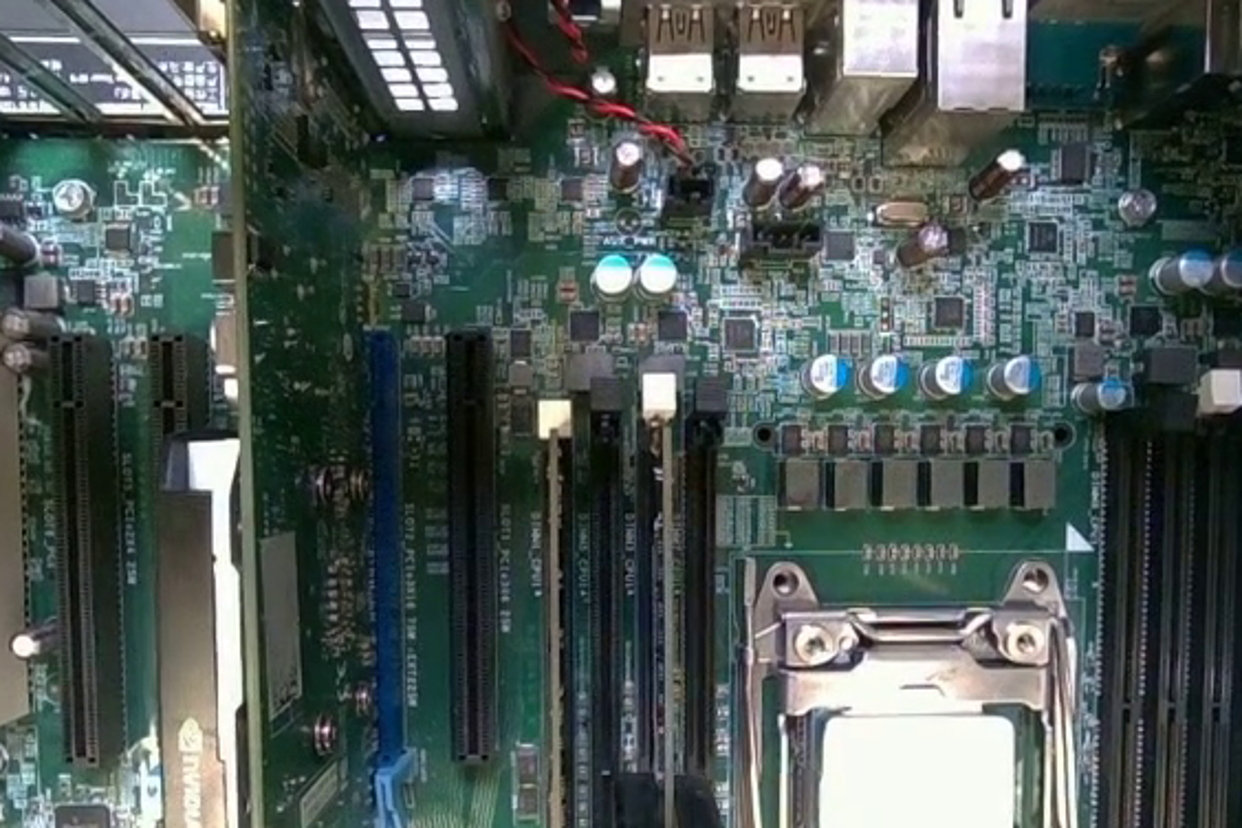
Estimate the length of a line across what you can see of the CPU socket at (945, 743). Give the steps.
Real span ≈ 6.6 cm
Endpoints: (780, 743), (1075, 743)
Span in the image = 1075 - 780 = 295 px
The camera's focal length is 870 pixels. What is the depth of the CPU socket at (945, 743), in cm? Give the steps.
Depth = focal length * real span / span in the image = 870 * 6.6 / 295 = 19.5 cm
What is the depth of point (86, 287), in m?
0.182
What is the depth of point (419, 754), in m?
0.190
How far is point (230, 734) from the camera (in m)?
0.119
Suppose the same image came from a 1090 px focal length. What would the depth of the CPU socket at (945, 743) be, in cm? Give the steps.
Depth = focal length * real span / span in the image = 1090 * 6.6 / 295 = 24.4 cm
